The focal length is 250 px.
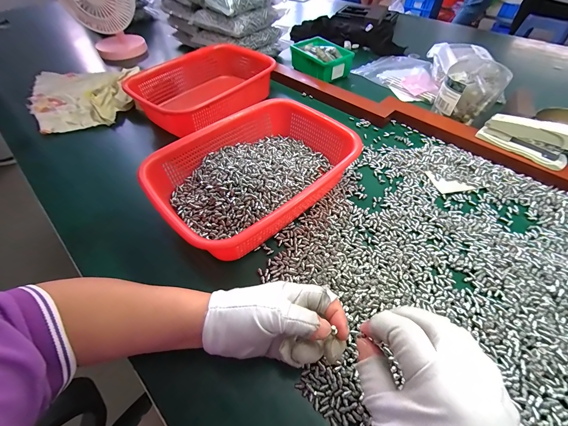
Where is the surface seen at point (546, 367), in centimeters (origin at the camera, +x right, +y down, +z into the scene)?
(25.5, 15.1, 24.4)

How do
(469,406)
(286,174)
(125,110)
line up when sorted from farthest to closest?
(125,110)
(286,174)
(469,406)

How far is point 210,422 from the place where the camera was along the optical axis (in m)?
0.25

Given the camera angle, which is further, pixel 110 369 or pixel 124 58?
pixel 124 58

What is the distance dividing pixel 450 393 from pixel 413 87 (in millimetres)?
621

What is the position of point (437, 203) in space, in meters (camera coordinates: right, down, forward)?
(0.233, -0.015, 0.381)

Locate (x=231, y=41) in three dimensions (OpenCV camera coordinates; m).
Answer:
(-0.135, -0.439, 0.640)

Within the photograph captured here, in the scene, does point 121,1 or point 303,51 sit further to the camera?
point 121,1

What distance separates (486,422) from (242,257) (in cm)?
26.2

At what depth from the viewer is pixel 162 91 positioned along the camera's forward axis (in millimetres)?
577

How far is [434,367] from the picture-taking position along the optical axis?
0.14 m

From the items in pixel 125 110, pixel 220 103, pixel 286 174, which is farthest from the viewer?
pixel 125 110

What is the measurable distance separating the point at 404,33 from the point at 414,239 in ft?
8.31

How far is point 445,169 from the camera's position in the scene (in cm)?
41.7

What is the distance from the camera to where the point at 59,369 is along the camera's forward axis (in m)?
0.23

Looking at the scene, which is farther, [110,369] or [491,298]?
[110,369]

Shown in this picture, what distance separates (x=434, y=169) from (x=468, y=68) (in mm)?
290

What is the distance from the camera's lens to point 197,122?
1.543ft

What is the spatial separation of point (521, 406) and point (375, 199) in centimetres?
26.6

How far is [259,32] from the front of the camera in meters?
0.66

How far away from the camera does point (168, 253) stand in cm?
34.9

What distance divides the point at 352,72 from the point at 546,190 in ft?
1.60

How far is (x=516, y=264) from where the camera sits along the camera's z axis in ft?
1.01
